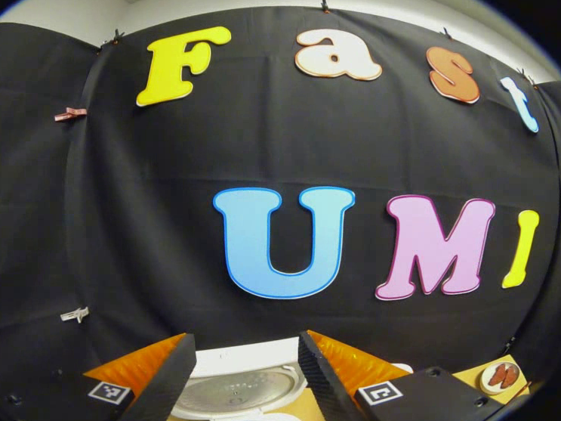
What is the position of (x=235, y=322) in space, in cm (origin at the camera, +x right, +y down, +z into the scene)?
(-11.0, 32.9, 55.7)

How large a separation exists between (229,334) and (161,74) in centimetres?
86.1

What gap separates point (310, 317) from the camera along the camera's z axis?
553mm

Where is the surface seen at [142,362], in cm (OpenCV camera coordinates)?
(-6.9, 9.0, 8.7)

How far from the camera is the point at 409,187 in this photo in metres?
0.53

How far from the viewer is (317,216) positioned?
54.9 centimetres

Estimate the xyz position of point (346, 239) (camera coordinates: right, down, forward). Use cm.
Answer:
(15.8, 7.4, 55.0)

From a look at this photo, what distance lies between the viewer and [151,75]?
1.769 feet

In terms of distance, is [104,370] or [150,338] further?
[150,338]

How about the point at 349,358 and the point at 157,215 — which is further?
the point at 157,215

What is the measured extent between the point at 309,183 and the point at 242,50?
0.47 meters

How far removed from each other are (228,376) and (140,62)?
3.063ft

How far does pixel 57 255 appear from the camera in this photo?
1.510ft

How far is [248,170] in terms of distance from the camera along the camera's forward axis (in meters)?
0.55

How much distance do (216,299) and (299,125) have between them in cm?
52.7

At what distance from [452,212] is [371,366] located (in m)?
0.59

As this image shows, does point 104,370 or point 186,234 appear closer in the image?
point 104,370

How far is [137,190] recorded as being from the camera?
0.55 metres

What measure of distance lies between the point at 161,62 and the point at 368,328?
41.14 inches

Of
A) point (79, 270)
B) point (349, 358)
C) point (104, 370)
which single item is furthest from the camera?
point (79, 270)

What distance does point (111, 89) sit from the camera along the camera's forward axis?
1.788ft

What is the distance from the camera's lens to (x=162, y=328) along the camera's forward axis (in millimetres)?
554

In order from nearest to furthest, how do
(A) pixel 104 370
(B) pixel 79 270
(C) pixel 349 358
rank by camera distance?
(A) pixel 104 370
(C) pixel 349 358
(B) pixel 79 270
